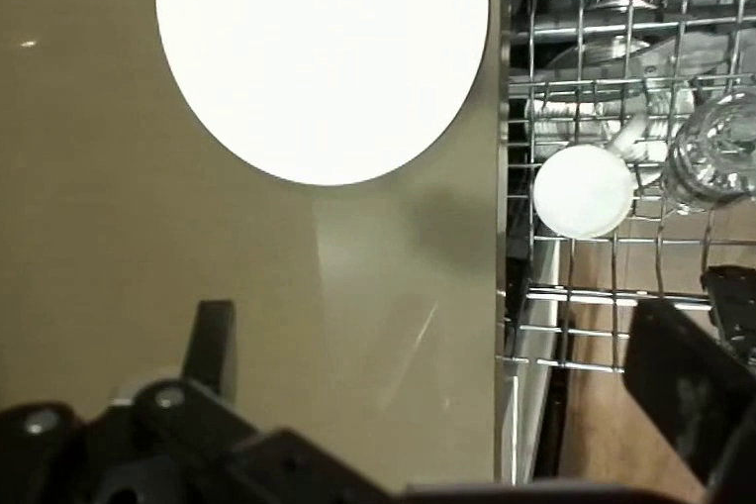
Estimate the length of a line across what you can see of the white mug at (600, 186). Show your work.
Real size: about 7.7 cm
Opposite edges: (582, 144), (618, 225)
Size in the image = sqrt((618 - 582)^2 + (225 - 144)^2) = 89 px
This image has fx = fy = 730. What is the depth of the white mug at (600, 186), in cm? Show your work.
Depth = focal length * real size / size in the image = 730 * 7.7 / 89 = 63.2 cm
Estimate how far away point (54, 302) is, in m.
0.604
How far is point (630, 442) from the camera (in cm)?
150.7
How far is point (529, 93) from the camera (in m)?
0.653
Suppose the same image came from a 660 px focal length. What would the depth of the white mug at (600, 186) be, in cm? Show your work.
Depth = focal length * real size / size in the image = 660 * 7.7 / 89 = 57.1 cm
